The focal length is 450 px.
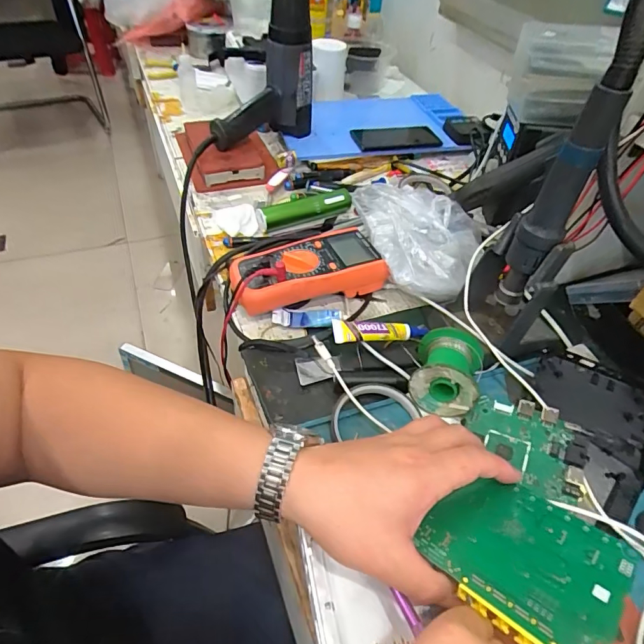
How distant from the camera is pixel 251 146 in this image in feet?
2.563

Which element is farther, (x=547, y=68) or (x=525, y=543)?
(x=547, y=68)

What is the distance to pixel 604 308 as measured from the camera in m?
0.532

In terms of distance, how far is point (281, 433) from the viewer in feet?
1.051

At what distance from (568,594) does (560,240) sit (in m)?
0.282

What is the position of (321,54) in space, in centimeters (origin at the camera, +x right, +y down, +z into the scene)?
(-0.2, -53.8, 89.6)

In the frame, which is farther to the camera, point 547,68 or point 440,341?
point 547,68

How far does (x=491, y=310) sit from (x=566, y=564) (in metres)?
0.303

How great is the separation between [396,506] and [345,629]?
0.104m

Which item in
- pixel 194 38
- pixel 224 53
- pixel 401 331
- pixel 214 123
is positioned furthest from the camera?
pixel 194 38

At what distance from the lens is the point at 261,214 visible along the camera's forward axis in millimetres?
636

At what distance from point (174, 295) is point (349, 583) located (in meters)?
1.541

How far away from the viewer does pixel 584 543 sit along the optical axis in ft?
0.976

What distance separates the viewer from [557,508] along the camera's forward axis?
32.0cm

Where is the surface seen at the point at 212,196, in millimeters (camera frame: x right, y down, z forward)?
(-174, -198, 707)

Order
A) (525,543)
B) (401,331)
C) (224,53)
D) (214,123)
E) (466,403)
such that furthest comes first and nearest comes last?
(224,53) → (214,123) → (401,331) → (466,403) → (525,543)

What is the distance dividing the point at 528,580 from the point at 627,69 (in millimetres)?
353

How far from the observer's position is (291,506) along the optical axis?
0.294m

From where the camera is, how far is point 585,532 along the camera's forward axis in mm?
305

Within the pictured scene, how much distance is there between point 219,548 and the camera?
1.726ft

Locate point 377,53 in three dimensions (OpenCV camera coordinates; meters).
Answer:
(0.121, -0.593, 0.983)

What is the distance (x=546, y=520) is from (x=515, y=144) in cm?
48.7

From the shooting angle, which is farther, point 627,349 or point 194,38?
point 194,38
